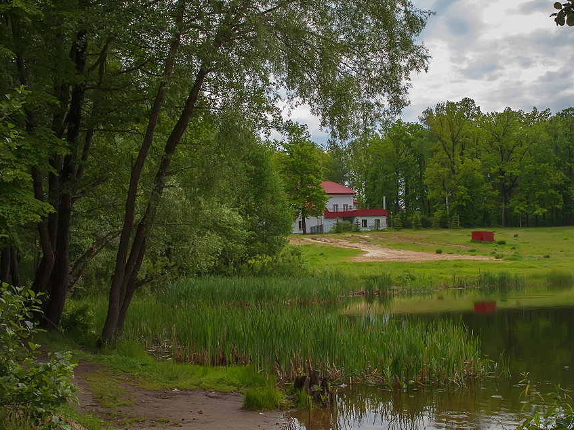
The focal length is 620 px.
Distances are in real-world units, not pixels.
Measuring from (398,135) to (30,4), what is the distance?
197 feet

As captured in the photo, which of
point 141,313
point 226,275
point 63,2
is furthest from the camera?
point 226,275

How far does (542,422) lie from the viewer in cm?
733

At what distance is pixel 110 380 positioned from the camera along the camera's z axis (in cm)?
901

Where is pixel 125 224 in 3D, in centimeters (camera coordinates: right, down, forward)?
(-293, 18, 1141)

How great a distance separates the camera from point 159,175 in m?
11.7

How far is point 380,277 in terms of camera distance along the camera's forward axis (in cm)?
2954

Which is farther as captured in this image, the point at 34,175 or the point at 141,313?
the point at 141,313

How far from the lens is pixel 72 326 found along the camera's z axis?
12.3m

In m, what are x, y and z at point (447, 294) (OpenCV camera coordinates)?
(7.11, 3.54, 27.07)

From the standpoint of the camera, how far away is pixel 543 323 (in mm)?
17714

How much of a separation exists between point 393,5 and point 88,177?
6.90 metres

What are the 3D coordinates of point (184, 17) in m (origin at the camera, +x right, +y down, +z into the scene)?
(-1.75, -3.39, 10.82)

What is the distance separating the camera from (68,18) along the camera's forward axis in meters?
9.38

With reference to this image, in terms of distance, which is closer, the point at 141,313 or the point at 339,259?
the point at 141,313

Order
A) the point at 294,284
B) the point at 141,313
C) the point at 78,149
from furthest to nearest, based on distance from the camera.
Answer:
the point at 294,284, the point at 141,313, the point at 78,149

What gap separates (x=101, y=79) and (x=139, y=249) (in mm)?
3258

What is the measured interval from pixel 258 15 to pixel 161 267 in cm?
1139

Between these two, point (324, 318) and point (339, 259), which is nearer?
point (324, 318)

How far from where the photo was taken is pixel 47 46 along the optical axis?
10.2m

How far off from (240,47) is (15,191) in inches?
183

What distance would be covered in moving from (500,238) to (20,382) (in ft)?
164

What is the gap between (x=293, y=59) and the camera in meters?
11.2
